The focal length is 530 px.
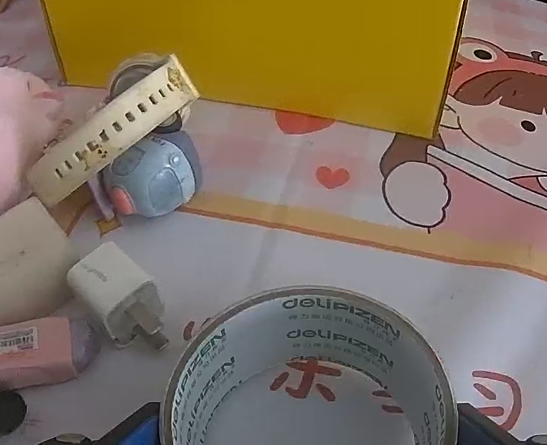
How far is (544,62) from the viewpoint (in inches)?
13.97

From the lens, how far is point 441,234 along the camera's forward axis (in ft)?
0.796

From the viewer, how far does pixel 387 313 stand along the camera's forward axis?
0.467 feet

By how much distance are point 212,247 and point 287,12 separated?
123 mm

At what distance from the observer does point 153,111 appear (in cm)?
22.6

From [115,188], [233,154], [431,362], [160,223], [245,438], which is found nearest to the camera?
[431,362]

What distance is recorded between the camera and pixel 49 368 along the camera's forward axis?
0.188 metres

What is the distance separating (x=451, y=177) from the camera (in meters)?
0.268

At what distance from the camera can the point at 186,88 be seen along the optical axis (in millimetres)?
247

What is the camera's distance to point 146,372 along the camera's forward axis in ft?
0.655

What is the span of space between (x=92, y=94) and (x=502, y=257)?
0.854 feet

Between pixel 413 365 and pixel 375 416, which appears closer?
pixel 413 365

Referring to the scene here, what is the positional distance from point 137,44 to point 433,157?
0.180 meters

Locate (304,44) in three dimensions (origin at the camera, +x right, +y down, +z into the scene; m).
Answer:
(0.015, -0.093, 0.269)

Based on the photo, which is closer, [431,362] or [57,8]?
[431,362]

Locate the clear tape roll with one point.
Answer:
[310,425]

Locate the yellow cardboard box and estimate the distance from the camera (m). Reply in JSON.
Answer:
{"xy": [253, 1], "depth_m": 0.257}

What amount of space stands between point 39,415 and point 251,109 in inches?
7.91

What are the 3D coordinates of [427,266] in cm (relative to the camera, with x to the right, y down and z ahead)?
(6.8, 1.9, 23.0)
